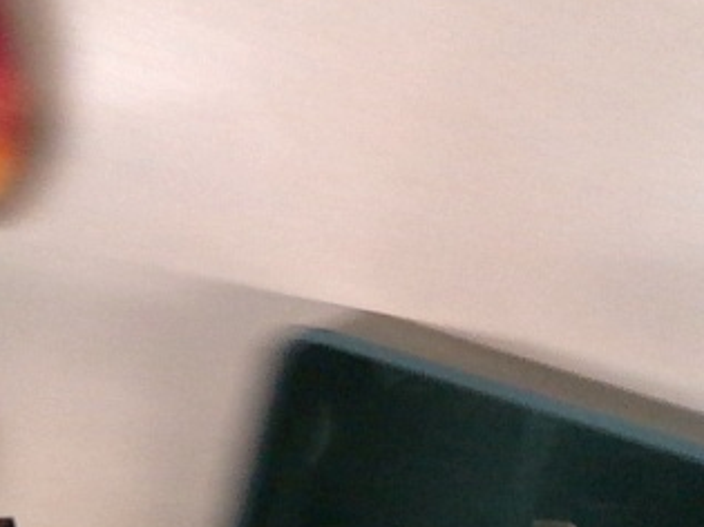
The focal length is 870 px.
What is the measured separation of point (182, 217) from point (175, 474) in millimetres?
111

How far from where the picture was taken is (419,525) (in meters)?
0.36

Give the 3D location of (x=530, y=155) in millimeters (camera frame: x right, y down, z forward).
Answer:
(69, -42, 336)

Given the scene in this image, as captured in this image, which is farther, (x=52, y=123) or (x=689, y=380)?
(x=52, y=123)

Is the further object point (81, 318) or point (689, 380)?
point (81, 318)

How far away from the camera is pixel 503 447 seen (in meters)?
0.35

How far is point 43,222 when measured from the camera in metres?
0.37

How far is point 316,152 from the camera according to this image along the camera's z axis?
0.35 metres

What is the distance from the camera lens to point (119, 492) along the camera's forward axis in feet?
1.24

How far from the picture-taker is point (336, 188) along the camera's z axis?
0.35 meters

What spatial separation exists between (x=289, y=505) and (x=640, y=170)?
19.5cm

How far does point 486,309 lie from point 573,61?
0.10 m

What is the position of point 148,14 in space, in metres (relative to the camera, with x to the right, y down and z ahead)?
(-0.084, -0.103, 0.353)

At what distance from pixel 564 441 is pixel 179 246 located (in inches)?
6.85

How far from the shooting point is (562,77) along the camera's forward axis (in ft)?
1.09

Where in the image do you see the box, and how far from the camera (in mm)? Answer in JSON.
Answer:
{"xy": [389, 523], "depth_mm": 358}

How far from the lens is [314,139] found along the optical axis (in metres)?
0.35
